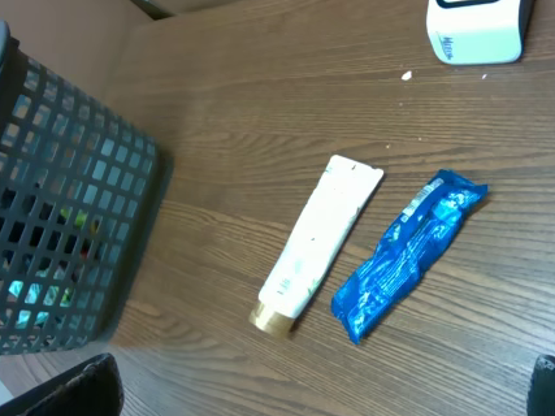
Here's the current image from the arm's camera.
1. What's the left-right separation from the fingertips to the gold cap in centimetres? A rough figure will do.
6 centimetres to the left
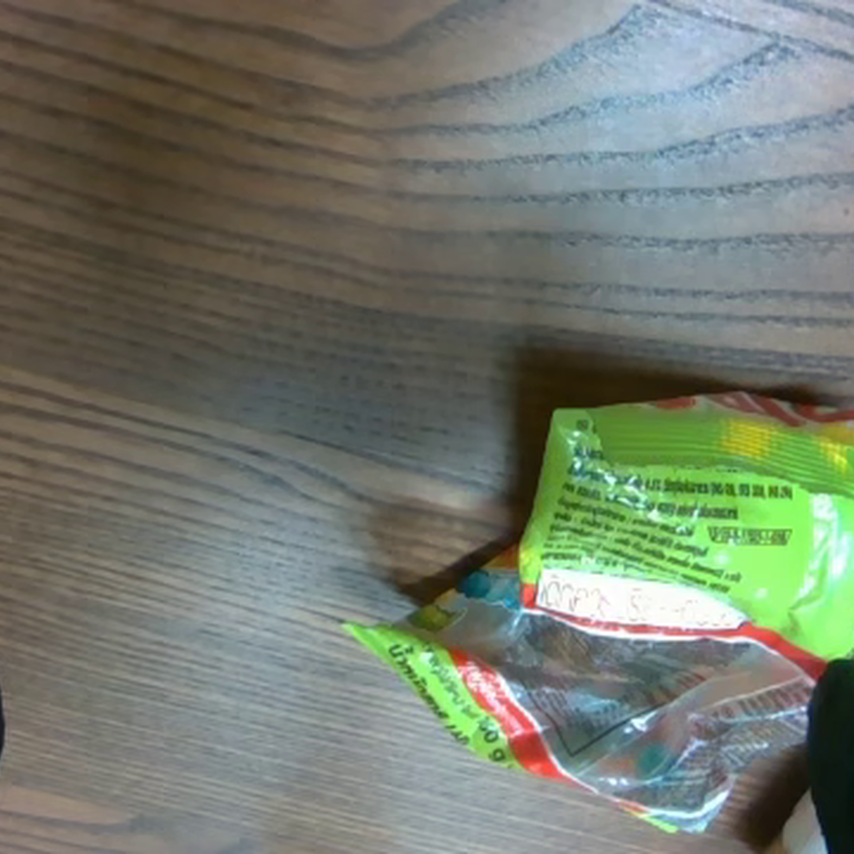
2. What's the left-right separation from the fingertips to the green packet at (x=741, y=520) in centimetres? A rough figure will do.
7 centimetres to the right
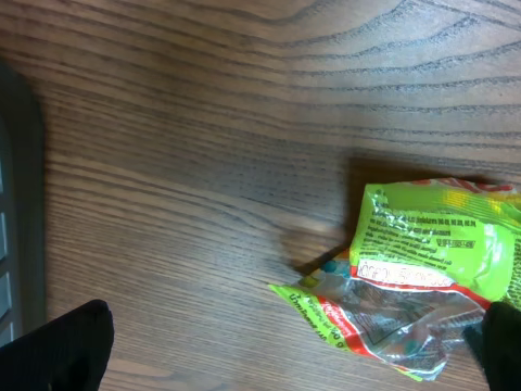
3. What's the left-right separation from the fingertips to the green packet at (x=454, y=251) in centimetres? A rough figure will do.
8 centimetres to the right
